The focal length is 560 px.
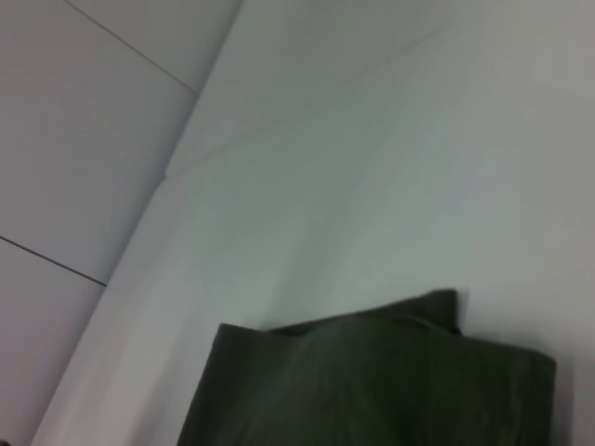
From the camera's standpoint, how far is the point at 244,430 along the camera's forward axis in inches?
13.56

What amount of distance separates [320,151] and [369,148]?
7.8cm

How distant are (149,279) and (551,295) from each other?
0.581 m

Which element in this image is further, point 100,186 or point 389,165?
point 100,186

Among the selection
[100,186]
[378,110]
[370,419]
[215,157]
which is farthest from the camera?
[100,186]

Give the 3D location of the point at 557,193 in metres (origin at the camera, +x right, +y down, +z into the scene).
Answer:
(0.133, -0.017, 0.297)

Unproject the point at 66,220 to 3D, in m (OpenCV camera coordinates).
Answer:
(-0.371, -0.008, 0.890)

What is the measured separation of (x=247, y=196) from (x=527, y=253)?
1.246ft

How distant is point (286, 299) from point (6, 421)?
1.951ft

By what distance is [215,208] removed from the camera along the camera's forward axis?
68.7cm

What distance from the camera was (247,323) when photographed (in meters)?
0.481

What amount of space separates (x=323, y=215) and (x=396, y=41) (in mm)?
188

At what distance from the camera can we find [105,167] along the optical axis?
0.933m

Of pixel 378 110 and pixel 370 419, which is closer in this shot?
pixel 370 419

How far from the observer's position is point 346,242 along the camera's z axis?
16.76 inches

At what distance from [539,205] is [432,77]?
0.603 ft

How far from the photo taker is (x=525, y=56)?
1.228ft

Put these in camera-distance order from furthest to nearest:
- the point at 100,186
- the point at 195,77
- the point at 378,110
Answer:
the point at 195,77 → the point at 100,186 → the point at 378,110

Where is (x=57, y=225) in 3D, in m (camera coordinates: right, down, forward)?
(-0.381, -0.001, 0.882)

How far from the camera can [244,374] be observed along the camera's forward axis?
0.393 metres

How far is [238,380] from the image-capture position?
39.5 cm

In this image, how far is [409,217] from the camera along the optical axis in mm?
381

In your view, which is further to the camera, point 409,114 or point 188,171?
point 188,171
